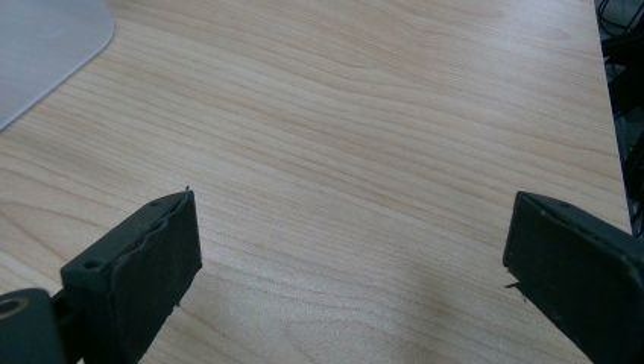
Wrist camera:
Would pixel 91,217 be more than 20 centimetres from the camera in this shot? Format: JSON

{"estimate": false}

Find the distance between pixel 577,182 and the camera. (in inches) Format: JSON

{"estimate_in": 5.7}

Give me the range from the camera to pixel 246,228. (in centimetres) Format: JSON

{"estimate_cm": 11.6}

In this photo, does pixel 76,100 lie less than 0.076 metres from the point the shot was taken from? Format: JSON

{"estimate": false}

